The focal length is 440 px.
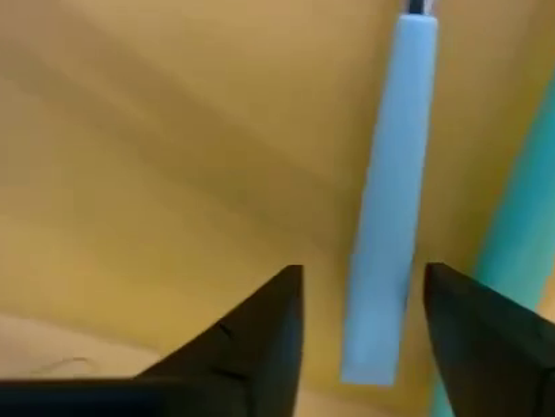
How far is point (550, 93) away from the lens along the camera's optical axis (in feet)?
0.253

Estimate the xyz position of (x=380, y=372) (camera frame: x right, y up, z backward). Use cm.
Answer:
(2.5, -3.9, -10.3)

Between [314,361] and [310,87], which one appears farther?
[314,361]

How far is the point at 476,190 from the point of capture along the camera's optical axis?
9.9cm

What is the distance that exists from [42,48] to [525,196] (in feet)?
0.352

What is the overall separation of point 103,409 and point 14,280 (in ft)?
0.378

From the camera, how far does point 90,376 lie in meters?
0.149

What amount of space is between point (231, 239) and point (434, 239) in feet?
0.171

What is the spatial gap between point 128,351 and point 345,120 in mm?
98

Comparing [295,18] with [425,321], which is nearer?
[295,18]

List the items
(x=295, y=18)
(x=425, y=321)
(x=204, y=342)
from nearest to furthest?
(x=204, y=342), (x=295, y=18), (x=425, y=321)

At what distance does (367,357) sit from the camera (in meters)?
0.102

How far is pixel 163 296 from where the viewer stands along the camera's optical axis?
130 mm

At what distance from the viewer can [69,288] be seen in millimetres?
134

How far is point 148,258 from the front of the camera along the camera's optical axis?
0.125 m

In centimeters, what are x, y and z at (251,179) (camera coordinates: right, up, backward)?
(-0.6, 0.7, -10.9)

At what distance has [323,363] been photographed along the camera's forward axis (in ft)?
0.430
